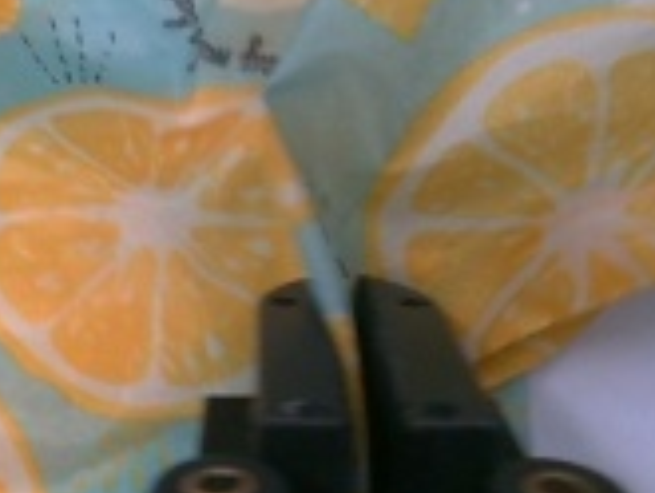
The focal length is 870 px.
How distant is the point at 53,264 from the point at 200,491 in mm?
35

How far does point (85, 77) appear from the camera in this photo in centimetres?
10.5

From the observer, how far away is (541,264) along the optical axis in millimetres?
105

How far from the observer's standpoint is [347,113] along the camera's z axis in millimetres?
101

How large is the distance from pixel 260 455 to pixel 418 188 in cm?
4.0

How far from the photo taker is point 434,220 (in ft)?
0.338

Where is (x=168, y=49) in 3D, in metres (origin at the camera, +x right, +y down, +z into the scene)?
(-0.021, -0.025, 0.111)

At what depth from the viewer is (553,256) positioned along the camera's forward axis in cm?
10.4

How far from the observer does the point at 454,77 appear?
3.90 inches

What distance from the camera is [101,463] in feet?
0.281

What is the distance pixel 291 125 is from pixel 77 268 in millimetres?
30

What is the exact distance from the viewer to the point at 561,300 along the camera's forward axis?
0.348ft

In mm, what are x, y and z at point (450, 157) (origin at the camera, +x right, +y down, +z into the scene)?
(14, -10, 100)

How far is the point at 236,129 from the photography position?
103mm

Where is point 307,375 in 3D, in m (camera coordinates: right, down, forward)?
(-0.002, 0.012, 0.079)

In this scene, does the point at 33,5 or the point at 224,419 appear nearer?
the point at 224,419

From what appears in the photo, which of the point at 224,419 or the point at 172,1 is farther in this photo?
the point at 172,1

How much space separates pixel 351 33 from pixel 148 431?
0.165 feet

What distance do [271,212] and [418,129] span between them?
19mm

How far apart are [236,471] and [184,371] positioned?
0.076 ft
